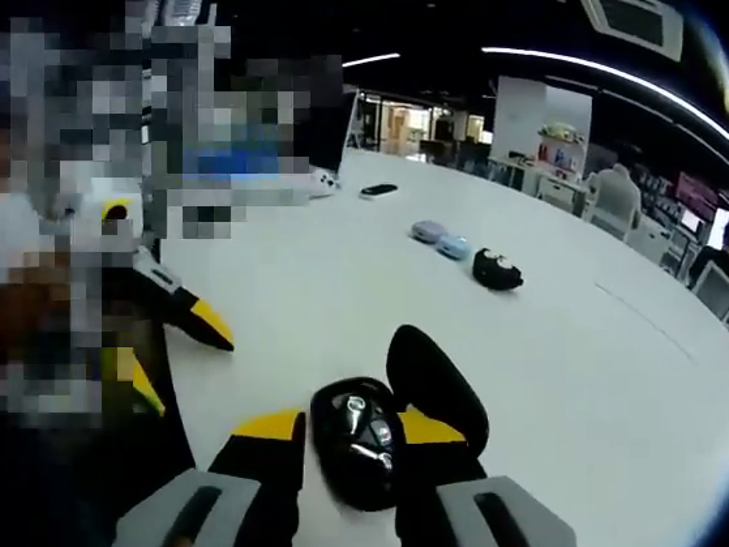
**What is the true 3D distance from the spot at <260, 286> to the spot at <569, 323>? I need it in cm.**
37.4 cm.

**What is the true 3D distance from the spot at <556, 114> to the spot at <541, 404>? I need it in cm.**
414.0 cm.

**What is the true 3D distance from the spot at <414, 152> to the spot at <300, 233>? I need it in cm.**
548.2 cm.

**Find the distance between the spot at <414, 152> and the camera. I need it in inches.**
205.1 in.

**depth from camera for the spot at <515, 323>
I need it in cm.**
26.5 cm.

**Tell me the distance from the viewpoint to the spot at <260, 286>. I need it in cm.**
29.2 cm.

